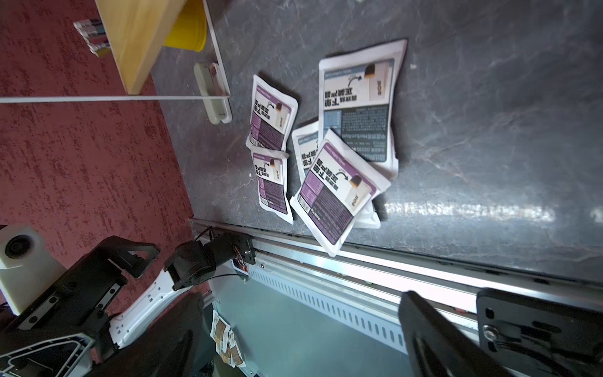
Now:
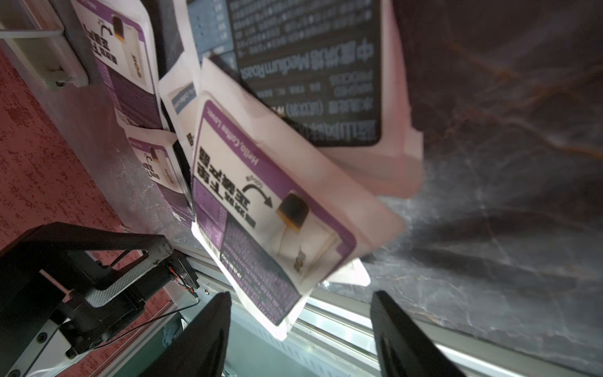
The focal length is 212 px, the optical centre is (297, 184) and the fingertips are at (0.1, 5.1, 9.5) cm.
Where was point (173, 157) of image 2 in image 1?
[285, 165]
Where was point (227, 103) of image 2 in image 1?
[335, 144]
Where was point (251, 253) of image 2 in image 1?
[331, 204]
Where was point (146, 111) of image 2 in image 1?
[275, 141]
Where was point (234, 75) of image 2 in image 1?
[339, 136]
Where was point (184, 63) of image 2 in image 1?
[312, 126]
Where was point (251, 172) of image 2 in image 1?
[341, 167]
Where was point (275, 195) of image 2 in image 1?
[350, 175]
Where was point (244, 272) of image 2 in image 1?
[323, 216]
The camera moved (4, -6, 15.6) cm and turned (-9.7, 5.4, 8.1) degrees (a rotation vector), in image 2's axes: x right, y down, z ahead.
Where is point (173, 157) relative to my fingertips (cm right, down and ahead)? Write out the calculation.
In image 1: (285, 165)
Lens distortion: small
Without the rotation = (285, 165) rotated by (9.7, -5.4, -8.1) degrees = (259, 131)
Parallax in x = 259 - 173 = 86 px
Pixels from centre = 259 - 297 = -38 px
Depth = (focal length * move right - pixels from centre * move ahead) / parallax = (212 * 4 - (-38) * 15.6) / 86 = (848 - (-592.8)) / 86 = 1440.8 / 86 = 16.8 cm
Right of the camera = (x - centre x) * depth / focal length = (173 - 297) * 16.8 / 212 = -9.8 cm
Down from the camera = (y - centre y) * depth / focal length = (157 - 184) * 16.8 / 212 = -2.1 cm
Offset = (right, down, depth) - fingertips = (-9.8, -2.1, 16.8) - (0.1, 5.1, 9.5) = (-9.9, -7.2, 7.3) cm
If I closed now, would that point be between the fingertips? no
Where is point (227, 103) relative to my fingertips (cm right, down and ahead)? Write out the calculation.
In image 1: (335, 144)
Lens distortion: small
Without the rotation = (335, 144) rotated by (9.7, -5.4, -8.1) degrees = (307, 102)
Parallax in x = 307 - 227 = 80 px
Pixels from centre = 307 - 297 = 10 px
Depth = (focal length * move right - pixels from centre * move ahead) / parallax = (212 * 4 - 10 * 15.6) / 80 = (848 - 156) / 80 = 692 / 80 = 8.7 cm
Right of the camera ≈ -2.9 cm
Down from the camera ≈ -3.1 cm
Offset = (right, down, depth) - fingertips = (-2.9, -3.1, 8.7) - (0.1, 5.1, 9.5) = (-3.0, -8.2, -0.8) cm
If I closed now, would that point be between the fingertips? no
